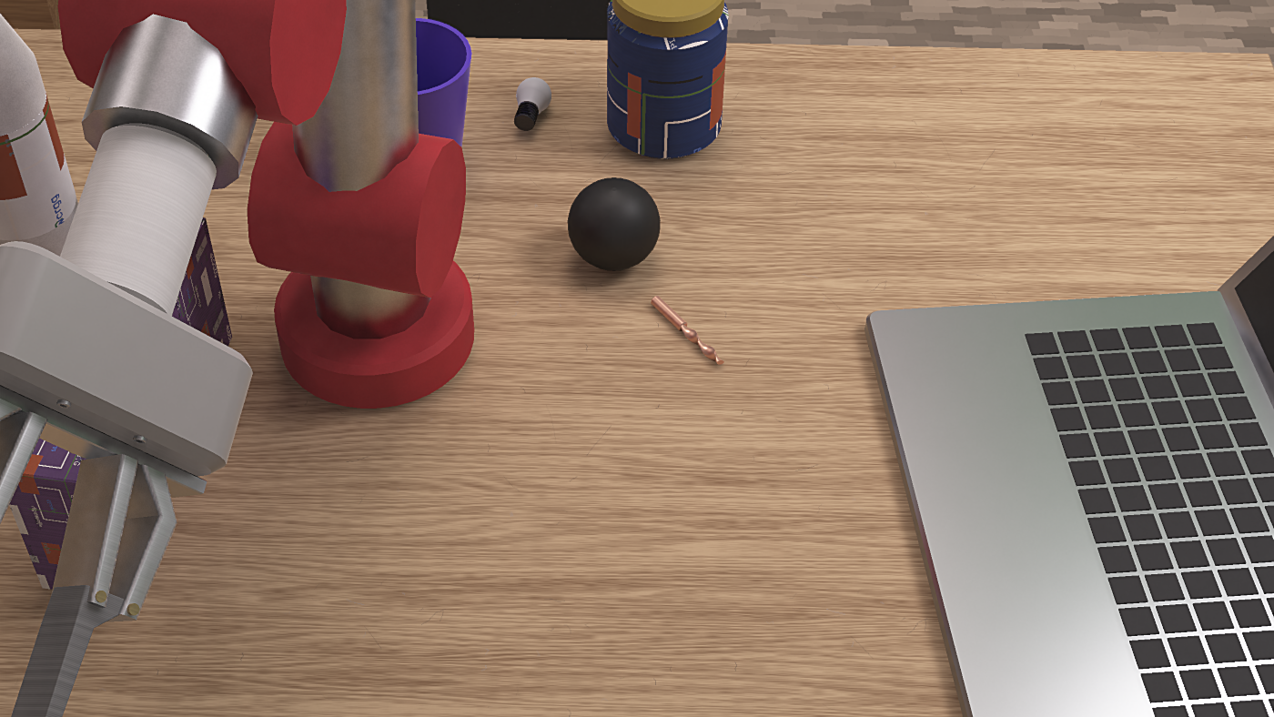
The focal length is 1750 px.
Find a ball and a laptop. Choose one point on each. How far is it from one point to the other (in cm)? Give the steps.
Ball: pixel (613, 224), depth ≈ 100.8 cm
Laptop: pixel (1094, 496), depth ≈ 91.9 cm
Offset in the image plane ≈ 29.4 cm
Depth offset = 100.8 − 91.9 = 8.9 cm
Straight-line distance = √(offset in the image plane² + depth offset²) = √(29.4² + 8.9²) = 30.7 cm
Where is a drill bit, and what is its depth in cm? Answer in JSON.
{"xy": [684, 328], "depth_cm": 100.9}
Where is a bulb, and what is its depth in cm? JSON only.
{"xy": [530, 102], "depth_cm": 112.8}
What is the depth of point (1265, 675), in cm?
84.5
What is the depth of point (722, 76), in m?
1.096
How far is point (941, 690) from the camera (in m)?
0.851
